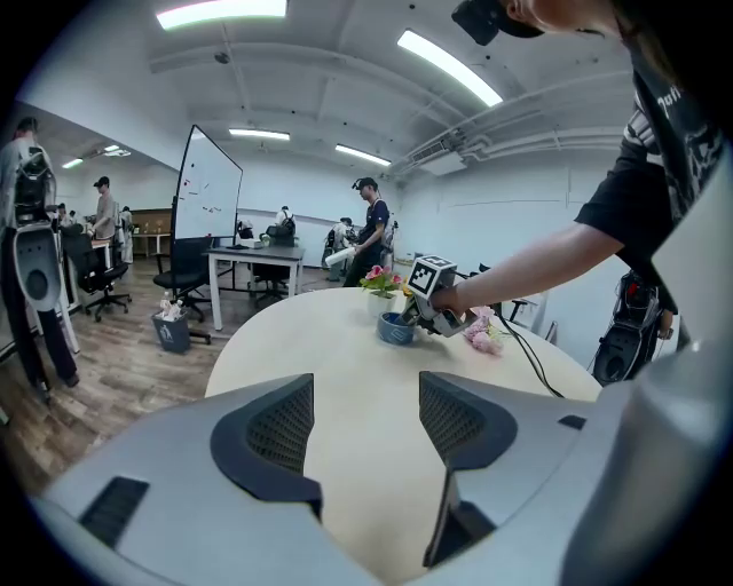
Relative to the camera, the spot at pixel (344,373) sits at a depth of 0.27 meters.
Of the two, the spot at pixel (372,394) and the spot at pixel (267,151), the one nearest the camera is the spot at pixel (372,394).
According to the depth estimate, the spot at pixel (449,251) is 3.52 meters from the camera.
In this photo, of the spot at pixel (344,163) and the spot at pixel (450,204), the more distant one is the spot at pixel (344,163).
